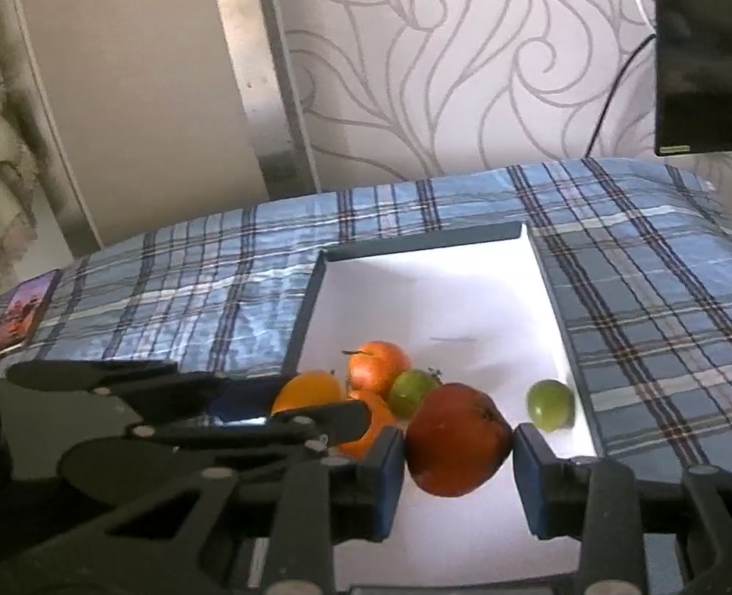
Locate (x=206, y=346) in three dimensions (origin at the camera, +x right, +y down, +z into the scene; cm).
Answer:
(-13.5, 4.0, 44.4)

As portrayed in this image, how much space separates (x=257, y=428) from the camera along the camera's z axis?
0.180 metres

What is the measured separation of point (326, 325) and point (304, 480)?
0.324 m

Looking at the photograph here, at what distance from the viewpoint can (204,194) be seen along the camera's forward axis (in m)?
0.700

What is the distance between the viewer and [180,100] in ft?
2.058

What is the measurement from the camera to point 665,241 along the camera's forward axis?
1.378ft

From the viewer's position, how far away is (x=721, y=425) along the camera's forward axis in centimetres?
25.6

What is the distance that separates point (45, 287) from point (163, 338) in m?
0.282

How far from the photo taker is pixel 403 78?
65.4 centimetres

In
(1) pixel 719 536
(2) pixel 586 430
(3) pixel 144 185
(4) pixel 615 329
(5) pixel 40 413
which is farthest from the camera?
(3) pixel 144 185

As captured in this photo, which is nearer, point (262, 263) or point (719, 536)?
point (719, 536)

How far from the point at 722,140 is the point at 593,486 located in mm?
699

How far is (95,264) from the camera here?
61.2 centimetres

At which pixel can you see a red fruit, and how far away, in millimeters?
[458,449], 131 millimeters

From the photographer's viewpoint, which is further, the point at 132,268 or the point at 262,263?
the point at 132,268

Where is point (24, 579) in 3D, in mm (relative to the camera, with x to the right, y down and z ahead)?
(-46, 35, 54)

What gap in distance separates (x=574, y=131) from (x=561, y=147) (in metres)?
0.030

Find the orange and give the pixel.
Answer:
[306, 394]

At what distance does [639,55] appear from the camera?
0.605m
